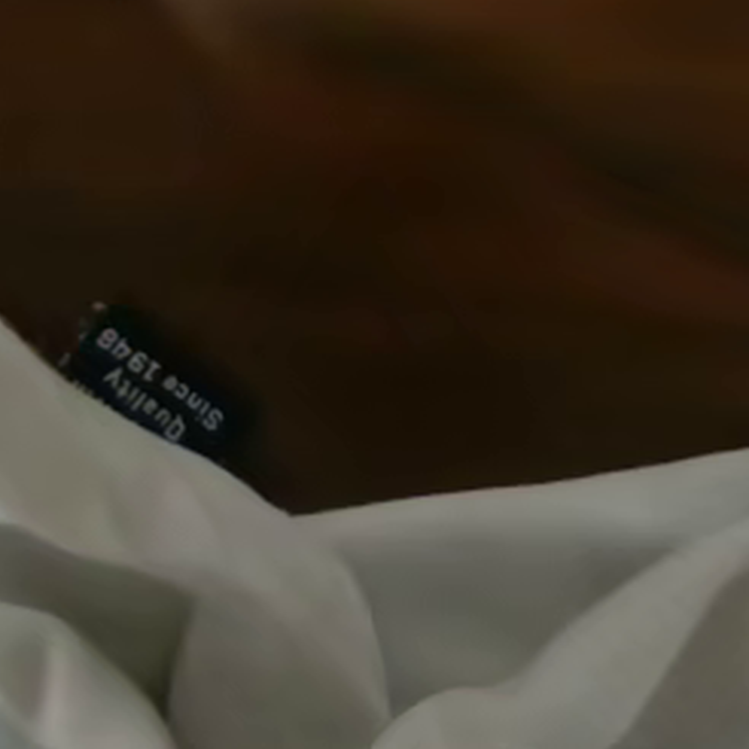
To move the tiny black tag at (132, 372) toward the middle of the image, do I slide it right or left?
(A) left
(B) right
(B)
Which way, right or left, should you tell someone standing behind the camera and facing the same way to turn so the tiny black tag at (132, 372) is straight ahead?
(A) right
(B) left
(B)
